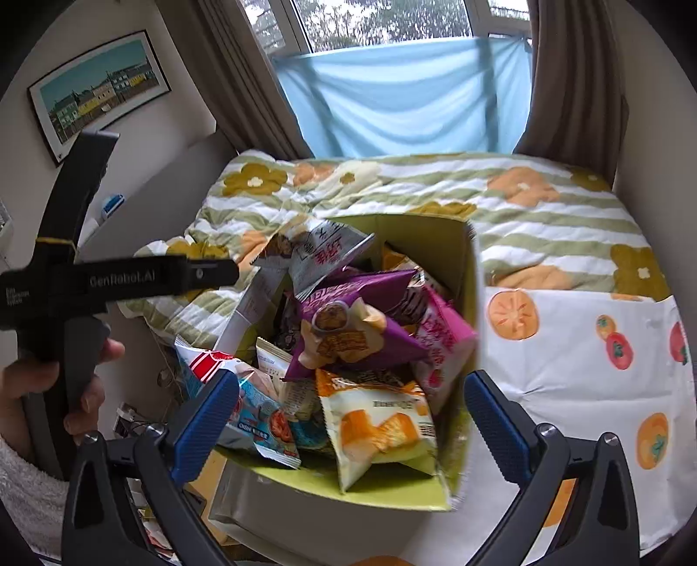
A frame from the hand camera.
Question: Give me the depth of the spot at (371, 221). Answer in metres. Round it. Digits only.
Answer: 0.32

Question: At what distance from the camera does the spot at (229, 381) appear (metres)? Round it. Digits only.
Answer: 0.11

Question: Looking at this photo, is the spot at (319, 341) farther from the camera than the spot at (348, 161)?
Answer: no

